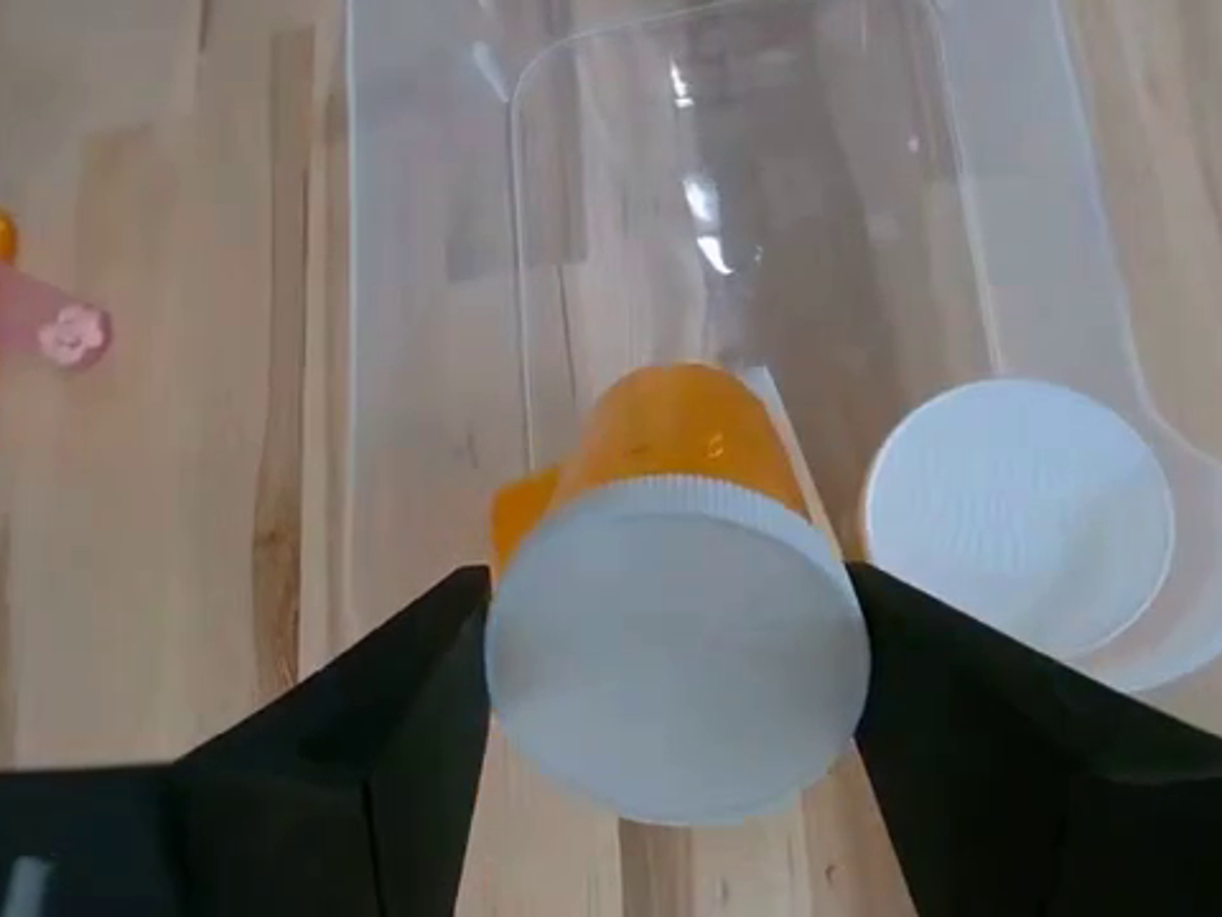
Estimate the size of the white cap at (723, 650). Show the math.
Actual size ≈ 4.2 cm
Endpoints: (487, 650), (869, 650)
Apparent size = 869 − 487 = 382 px
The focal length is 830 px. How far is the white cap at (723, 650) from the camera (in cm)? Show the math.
Depth = focal length × actual size ÷ apparent size = 830 × 4.2 ÷ 382 = 9.1 cm
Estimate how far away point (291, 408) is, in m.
0.241
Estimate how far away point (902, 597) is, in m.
0.094
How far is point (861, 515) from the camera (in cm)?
13.3
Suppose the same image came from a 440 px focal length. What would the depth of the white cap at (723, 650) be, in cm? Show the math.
Depth = focal length × actual size ÷ apparent size = 440 × 4.2 ÷ 382 = 4.8 cm
